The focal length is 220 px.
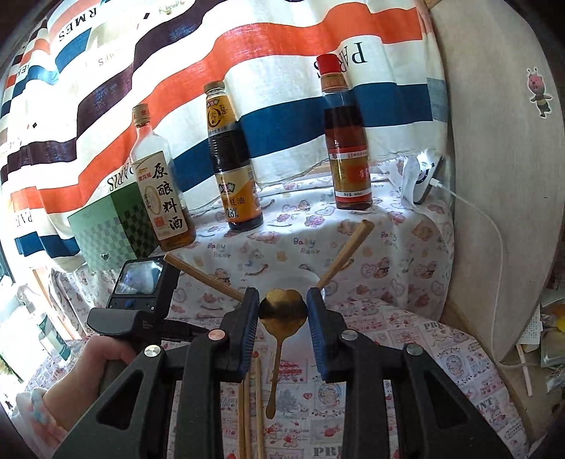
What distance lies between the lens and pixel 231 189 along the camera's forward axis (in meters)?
0.315

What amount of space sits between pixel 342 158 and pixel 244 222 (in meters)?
0.181

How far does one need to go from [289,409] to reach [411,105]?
46.4cm

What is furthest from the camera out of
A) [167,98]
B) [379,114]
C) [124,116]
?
[124,116]

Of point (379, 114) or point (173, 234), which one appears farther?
point (173, 234)

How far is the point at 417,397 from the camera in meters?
0.043

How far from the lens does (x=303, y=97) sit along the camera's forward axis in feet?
0.893

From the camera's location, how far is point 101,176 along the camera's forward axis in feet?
1.138

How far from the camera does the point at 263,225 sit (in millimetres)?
349

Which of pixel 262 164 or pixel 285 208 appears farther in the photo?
pixel 285 208

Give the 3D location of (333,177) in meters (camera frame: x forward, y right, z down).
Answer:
(0.330, 0.080, -0.097)

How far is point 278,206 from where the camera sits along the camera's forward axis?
0.400 metres

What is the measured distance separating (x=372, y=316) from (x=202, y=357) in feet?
1.034

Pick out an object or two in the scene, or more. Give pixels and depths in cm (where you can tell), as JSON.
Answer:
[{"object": "pale panel", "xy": [501, 177]}, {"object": "gold spoon", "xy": [283, 311], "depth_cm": 11.7}]

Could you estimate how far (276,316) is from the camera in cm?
11.7

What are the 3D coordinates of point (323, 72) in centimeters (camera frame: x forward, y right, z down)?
(25.8, 6.3, -25.4)

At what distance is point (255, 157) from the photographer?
0.967 feet

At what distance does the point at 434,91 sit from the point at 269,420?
19.09 inches
